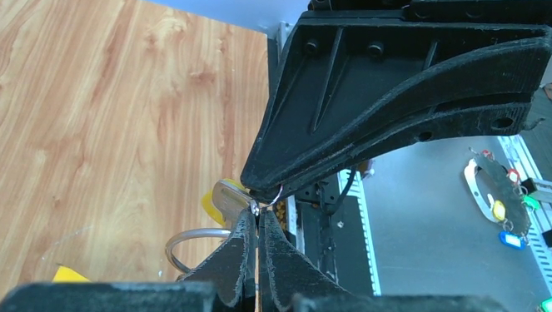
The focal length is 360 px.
Determine whether the surface at (247, 195) is positioned farther from the camera than the surface at (511, 175). -> No.
At what distance from the camera does the surface at (297, 90) appear? -> 165 mm.
Report the depth value at the surface at (131, 15). -> 605 mm.
How far is it from the surface at (247, 195) over to the surface at (511, 175)? -> 747 mm.
Say which is more distant from the camera: the surface at (212, 227) or the surface at (216, 3). -> The surface at (216, 3).
Give me the range from the camera to the surface at (427, 80). -> 135 mm.
